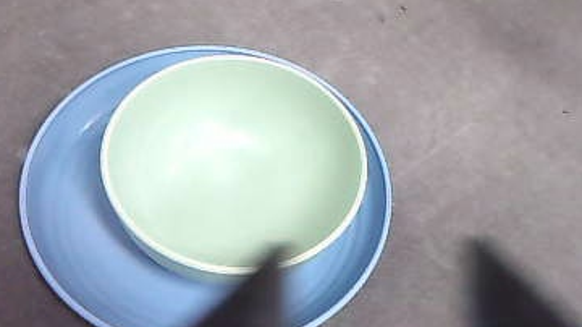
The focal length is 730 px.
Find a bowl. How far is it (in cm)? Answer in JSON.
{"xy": [233, 161], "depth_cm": 44.4}
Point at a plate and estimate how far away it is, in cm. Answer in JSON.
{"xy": [89, 261], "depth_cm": 38.5}
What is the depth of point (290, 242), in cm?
41.4
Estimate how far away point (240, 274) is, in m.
0.382
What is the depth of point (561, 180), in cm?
50.4
